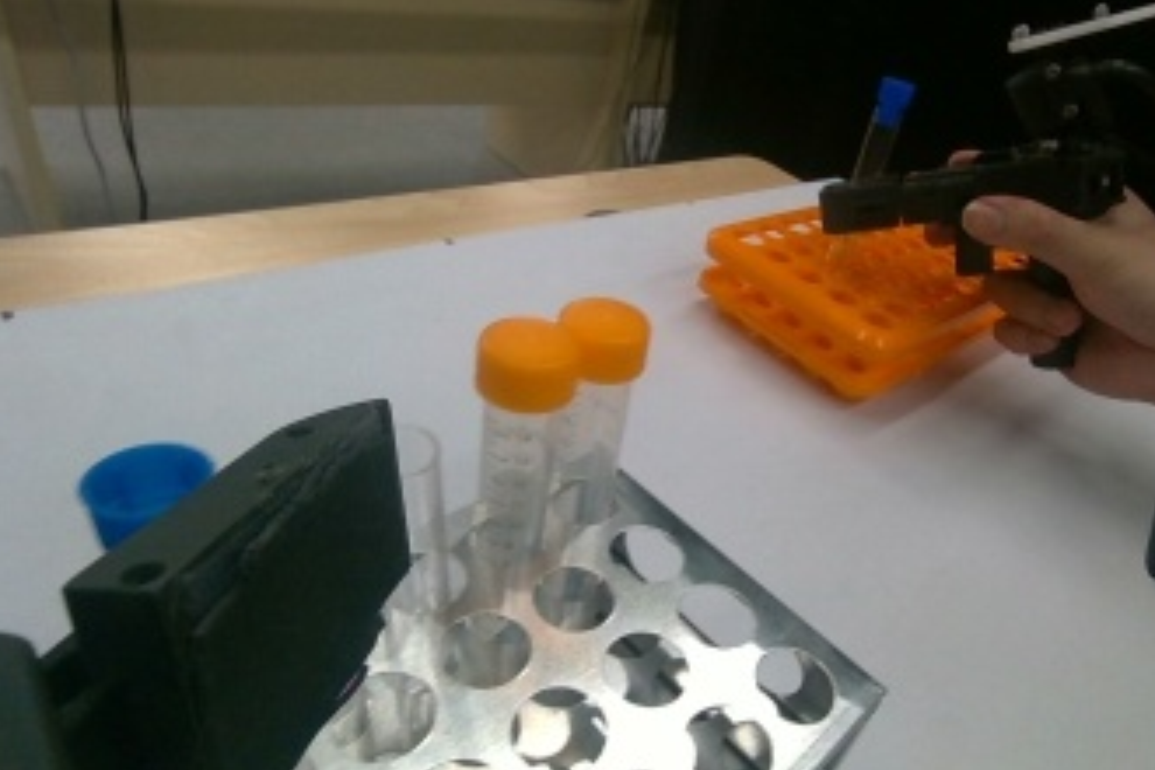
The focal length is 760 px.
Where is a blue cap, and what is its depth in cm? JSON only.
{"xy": [890, 110], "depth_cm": 38.0}
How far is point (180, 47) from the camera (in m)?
1.265
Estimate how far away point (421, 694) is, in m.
0.147
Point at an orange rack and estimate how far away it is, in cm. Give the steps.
Location: (859, 302)
Edge pixels: (748, 221), (945, 355)
Span in pixels = sqrt((945 - 748)**2 + (355 - 221)**2) = 238 px
Physical span ~ 13.4 cm
Distance = focal length * physical span / span in pixels = 760 * 13.4 / 238 = 42.8 cm
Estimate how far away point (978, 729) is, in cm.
26.2
